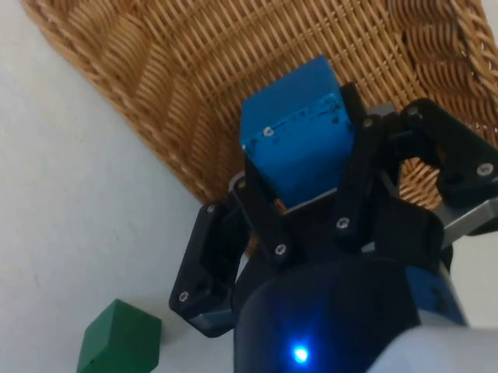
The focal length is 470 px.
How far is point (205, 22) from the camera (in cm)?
28.3
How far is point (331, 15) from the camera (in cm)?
28.9
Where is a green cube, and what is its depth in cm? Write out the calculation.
Location: (121, 341)
Edge pixels: (84, 336), (160, 336)
Span in the image = 160 − 84 = 76 px
Real span ≈ 6.7 cm
Depth = focal length × real span / span in the image = 470 × 6.7 / 76 = 41.4 cm
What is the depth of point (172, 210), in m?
0.373
